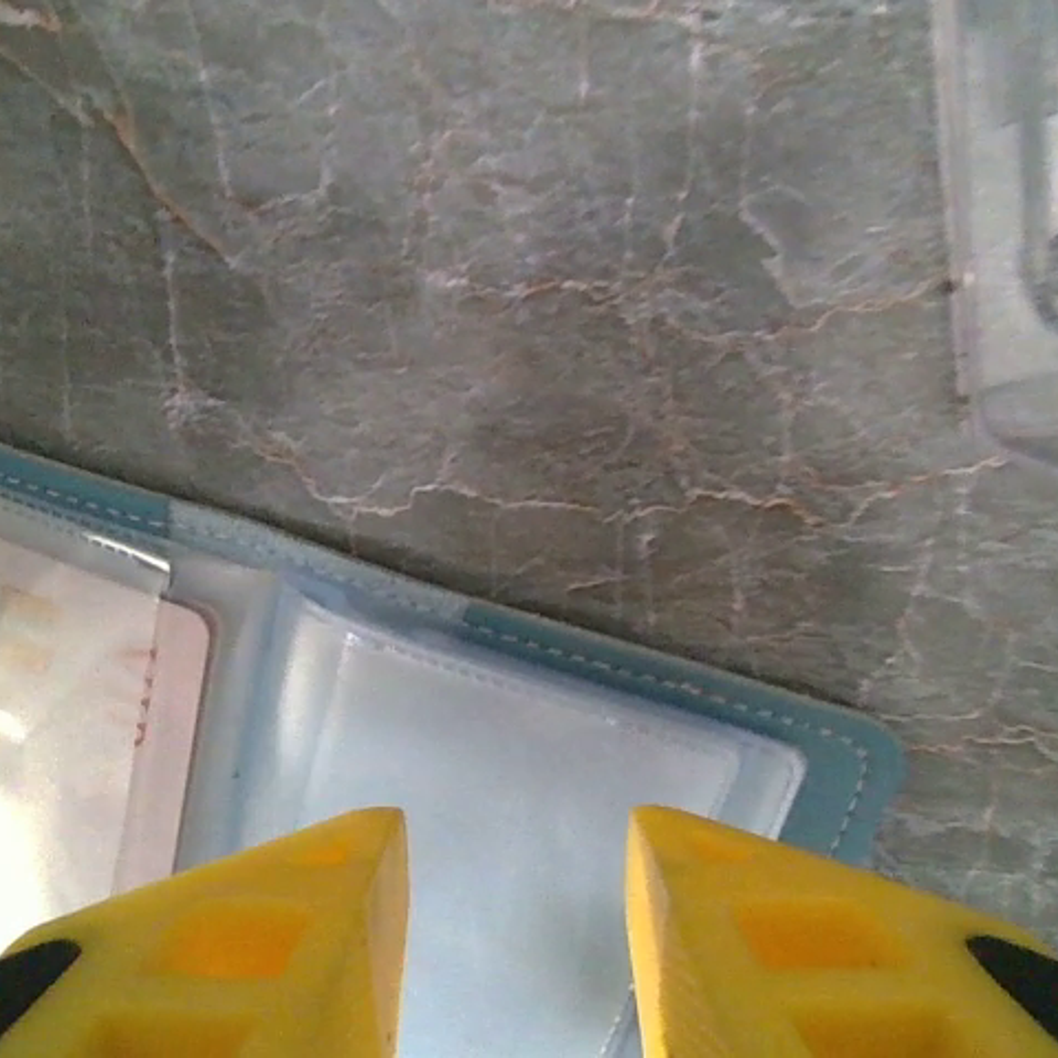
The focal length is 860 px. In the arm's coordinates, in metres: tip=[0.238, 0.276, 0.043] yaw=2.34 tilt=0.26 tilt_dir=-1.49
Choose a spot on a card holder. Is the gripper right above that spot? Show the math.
Card holder: at (360, 684)
Spot straight below the gripper: (555, 727)
Gap right in the picture ~ -0.028 m
Gap up in the picture ~ 0.005 m
Picture right, in the arm's axes = (cos(yaw), sin(yaw)) = (cos(2.34), sin(2.34)) = (-0.696, 0.718)
Picture up, in the arm's axes = (-sin(yaw), cos(yaw)) = (-0.718, -0.696)
Move = gap right * picture right + gap up * picture up = -0.028 * (-0.696, 0.718) + 0.005 * (-0.718, -0.696) = (0.016, -0.024) m
New position = tip + move = (0.238, 0.276) + (0.016, -0.024) = (0.254, 0.252) m
Length of the move = sqrt(0.016**2 + (-0.024)**2) = 0.029 m
Lined up (within 0.02 m)? 0.029 >= 0.02, so no
